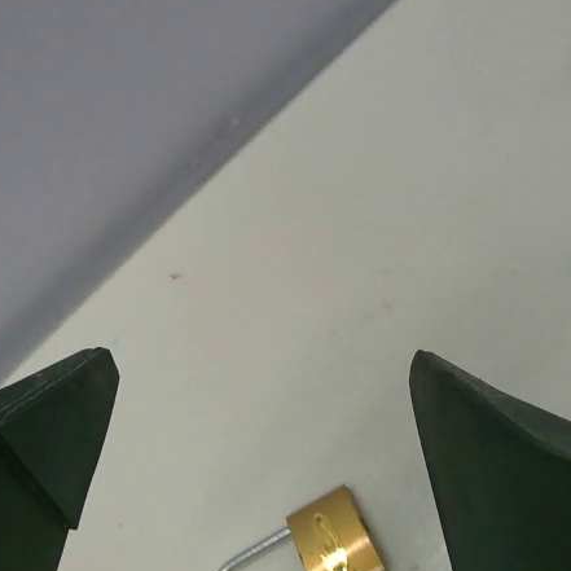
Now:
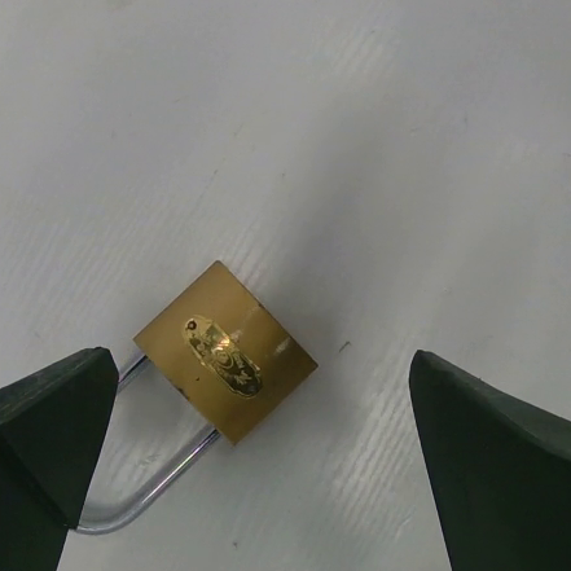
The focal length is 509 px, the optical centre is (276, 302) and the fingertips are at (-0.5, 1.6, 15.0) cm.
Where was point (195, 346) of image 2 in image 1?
[316, 531]
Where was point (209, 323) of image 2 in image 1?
[326, 519]
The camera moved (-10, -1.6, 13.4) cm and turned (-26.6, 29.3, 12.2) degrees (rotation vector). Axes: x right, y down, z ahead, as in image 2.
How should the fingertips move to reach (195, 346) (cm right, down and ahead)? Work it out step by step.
Match in image 1: (316, 531)
Lens distortion: small
With the camera's turn undone = (316, 531) rotated by (26.6, -29.3, -12.2) degrees = (70, 300)
Shift in x = 70 − 195 = -125 px
Pixels from centre = 70 − 276 = -206 px
Depth = (focal length × move right − pixels from centre × move ahead) ÷ shift = (509 × (-10) − (-206) × 13.4) ÷ (-125) = (-5090 − (-2760.4)) ÷ (-125) = -2329.6 ÷ (-125) = 18.6 cm
Right of the camera = (x − centre x) × depth ÷ focal length = (195 − 276) × 18.6 ÷ 509 = -3.0 cm
Down from the camera = (y − centre y) × depth ÷ focal length = (346 − 302) × 18.6 ÷ 509 = 1.6 cm
Offset = (right, down, depth) − fingertips = (-3.0, 1.6, 18.6) − (-0.5, 1.6, 15.0) = (-2.5, 0.0, 3.6) cm
Between the fingers? no
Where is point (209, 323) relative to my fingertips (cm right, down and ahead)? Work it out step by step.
Match in image 1: (326, 519)
Lens distortion: small
With the camera's turn undone = (326, 519) rotated by (26.6, -29.3, -12.2) degrees = (77, 287)
Shift in x = 77 − 209 = -132 px
Pixels from centre = 77 − 276 = -199 px
Depth = (focal length × move right − pixels from centre × move ahead) ÷ shift = (509 × (-10) − (-199) × 13.4) ÷ (-132) = (-5090 − (-2666.6)) ÷ (-132) = -2423.4 ÷ (-132) = 18.4 cm
Right of the camera = (x − centre x) × depth ÷ focal length = (209 − 276) × 18.4 ÷ 509 = -2.4 cm
Down from the camera = (y − centre y) × depth ÷ focal length = (323 − 302) × 18.4 ÷ 509 = 0.8 cm
Offset = (right, down, depth) − fingertips = (-2.4, 0.8, 18.4) − (-0.5, 1.6, 15.0) = (-1.9, -0.8, 3.4) cm
Between the fingers? no
